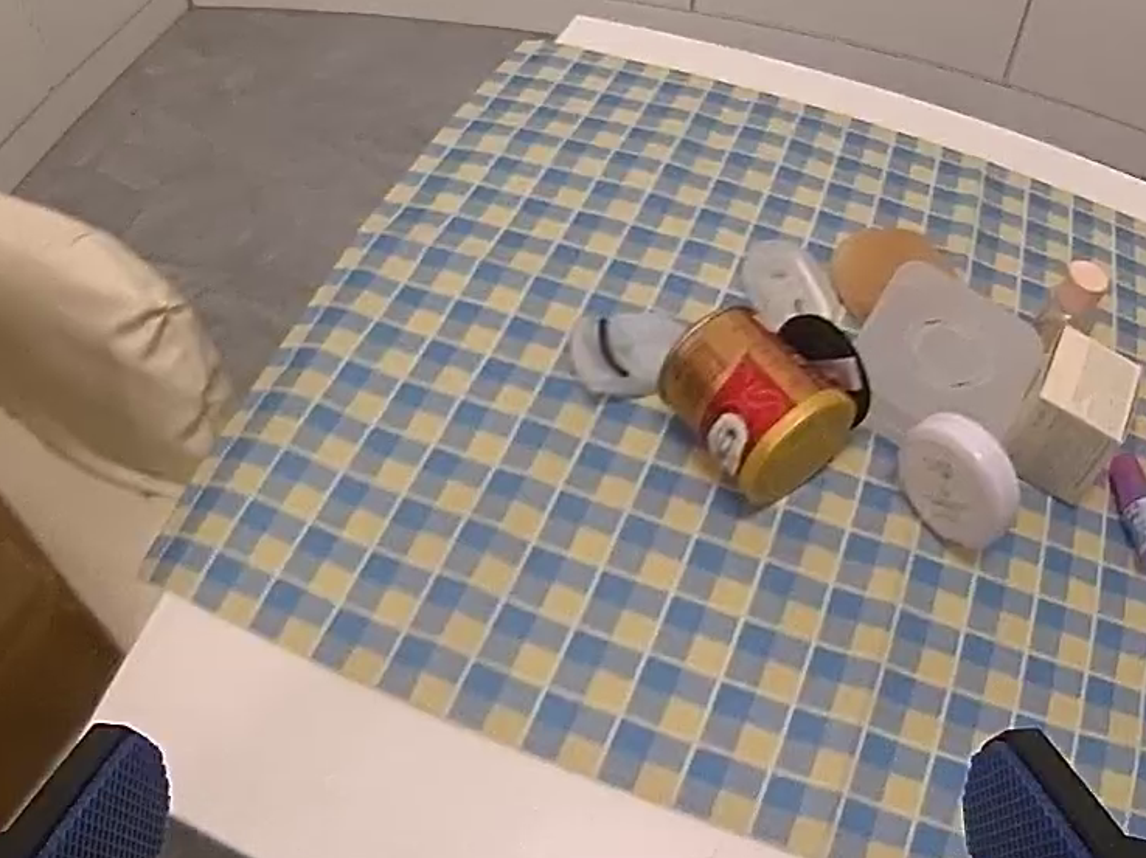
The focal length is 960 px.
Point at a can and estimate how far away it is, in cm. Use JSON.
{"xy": [772, 419], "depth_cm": 34.8}
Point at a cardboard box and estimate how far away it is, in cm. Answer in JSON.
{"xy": [1075, 419], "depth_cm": 35.1}
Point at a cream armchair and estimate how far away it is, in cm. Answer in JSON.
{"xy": [73, 371], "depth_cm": 40.5}
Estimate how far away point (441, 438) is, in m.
0.41
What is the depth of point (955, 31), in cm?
115.4
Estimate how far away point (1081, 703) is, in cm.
33.4
